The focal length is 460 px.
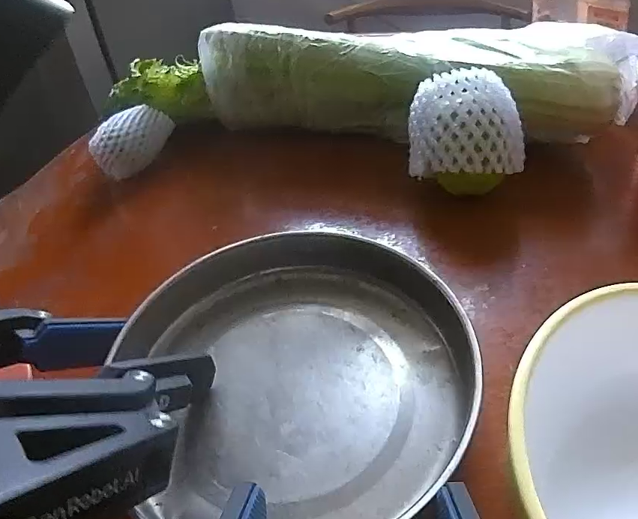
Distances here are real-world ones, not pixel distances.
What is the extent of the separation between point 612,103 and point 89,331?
0.293 meters

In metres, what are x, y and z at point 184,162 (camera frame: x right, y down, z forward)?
(-0.102, -0.078, 0.341)

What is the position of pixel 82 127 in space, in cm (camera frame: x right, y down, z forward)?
(-44.9, -27.7, 78.6)

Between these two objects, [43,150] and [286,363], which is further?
[43,150]

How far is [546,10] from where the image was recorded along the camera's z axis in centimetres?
36.2

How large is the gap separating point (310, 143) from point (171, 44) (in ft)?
2.711

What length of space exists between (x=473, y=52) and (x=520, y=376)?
8.67 inches

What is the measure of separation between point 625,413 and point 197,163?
0.309 metres

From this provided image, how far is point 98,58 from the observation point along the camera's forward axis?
74.4 centimetres

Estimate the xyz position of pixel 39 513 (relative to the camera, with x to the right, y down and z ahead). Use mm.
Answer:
(-50, 40, 60)

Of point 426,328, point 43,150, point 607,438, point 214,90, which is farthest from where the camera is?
point 43,150

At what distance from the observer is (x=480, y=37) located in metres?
0.270

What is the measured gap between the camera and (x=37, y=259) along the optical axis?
28.9cm

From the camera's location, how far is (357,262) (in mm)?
186

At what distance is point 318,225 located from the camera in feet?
0.810

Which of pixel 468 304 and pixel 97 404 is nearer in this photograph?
pixel 97 404

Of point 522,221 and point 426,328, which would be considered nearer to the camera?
point 426,328

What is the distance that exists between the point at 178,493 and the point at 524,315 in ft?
0.500

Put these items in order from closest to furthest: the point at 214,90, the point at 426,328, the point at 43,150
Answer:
the point at 426,328 → the point at 214,90 → the point at 43,150

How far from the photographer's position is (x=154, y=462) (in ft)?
0.294

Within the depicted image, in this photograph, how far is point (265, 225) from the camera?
0.255 meters

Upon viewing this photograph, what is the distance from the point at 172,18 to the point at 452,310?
105.8cm

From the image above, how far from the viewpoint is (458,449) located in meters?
0.117
